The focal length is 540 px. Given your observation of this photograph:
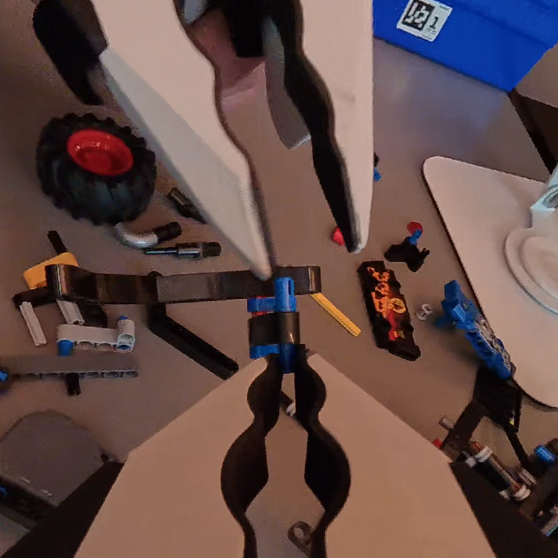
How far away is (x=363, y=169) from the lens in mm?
155

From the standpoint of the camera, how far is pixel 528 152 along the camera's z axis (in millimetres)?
551

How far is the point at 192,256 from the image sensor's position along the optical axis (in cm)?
29.4

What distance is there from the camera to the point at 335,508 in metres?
0.090

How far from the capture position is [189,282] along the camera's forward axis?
16.9cm

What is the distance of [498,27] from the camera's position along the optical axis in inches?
22.15

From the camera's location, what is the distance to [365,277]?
334 mm

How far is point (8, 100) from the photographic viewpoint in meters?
0.322

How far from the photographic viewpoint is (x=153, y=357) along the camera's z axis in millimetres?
248
